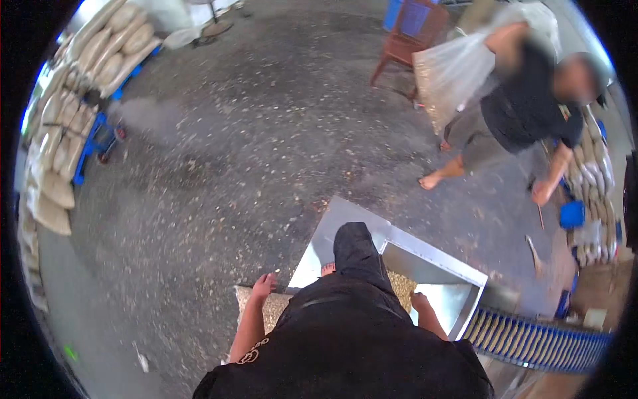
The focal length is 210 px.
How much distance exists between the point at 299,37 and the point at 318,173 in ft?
4.571

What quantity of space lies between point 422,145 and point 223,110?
1.677 m

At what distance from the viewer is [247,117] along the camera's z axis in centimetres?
142.1

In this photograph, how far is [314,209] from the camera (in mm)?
1381

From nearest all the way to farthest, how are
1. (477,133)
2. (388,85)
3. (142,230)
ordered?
(477,133) → (142,230) → (388,85)

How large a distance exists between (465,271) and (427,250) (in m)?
0.489

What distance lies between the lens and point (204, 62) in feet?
4.599

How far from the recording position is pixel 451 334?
139.1 centimetres

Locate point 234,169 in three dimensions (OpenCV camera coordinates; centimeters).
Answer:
(-68.5, -22.7, 137.6)

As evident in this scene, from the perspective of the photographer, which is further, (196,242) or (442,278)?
(442,278)

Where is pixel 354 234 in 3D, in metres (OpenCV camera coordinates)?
(0.093, 0.123, 0.728)

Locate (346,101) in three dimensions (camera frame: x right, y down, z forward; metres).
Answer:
(0.149, -0.802, 1.518)

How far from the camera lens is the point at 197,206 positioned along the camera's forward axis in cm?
127.9

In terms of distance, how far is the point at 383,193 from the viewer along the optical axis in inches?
57.37

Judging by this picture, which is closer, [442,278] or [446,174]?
[446,174]

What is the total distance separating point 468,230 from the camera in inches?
57.41

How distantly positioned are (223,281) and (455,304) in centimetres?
201.2

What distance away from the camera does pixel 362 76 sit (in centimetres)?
154.3

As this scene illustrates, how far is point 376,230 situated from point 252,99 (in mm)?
1415

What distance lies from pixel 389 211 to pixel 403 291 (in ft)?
2.756

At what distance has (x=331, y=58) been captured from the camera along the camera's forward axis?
153.3 cm

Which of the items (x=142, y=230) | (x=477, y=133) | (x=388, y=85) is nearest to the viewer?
(x=477, y=133)

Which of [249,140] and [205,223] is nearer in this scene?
[205,223]
